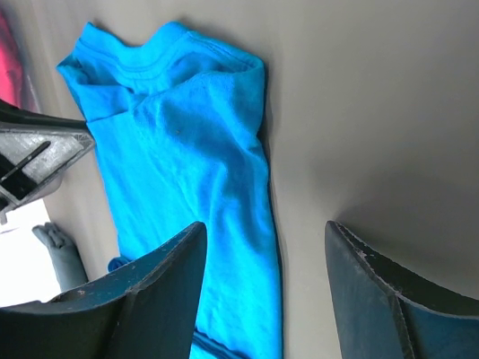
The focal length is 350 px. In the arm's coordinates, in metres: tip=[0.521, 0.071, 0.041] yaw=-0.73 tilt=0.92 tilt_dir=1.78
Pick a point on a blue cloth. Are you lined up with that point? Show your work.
Blue cloth: at (171, 106)
Going straight down, the gripper lands at: (302, 211)
Offset right in the picture ~ -0.082 m
Offset up in the picture ~ 0.039 m
Picture right, in the arm's axes = (cos(yaw), sin(yaw)) = (cos(-0.73), sin(-0.73)) = (0.745, -0.667)
Picture up, in the arm's axes = (-sin(yaw), cos(yaw)) = (0.667, 0.745)
Move = offset right * picture right + offset up * picture up = -0.082 * (0.745, -0.667) + 0.039 * (0.667, 0.745) = (-0.035, 0.084) m
Target = tip + move = (0.521, 0.071) + (-0.035, 0.084) = (0.486, 0.155) m
Distance to move = sqrt((-0.035)**2 + 0.084**2) = 0.091 m
Lined up (within 0.02 m)? 0.091 >= 0.02, so no
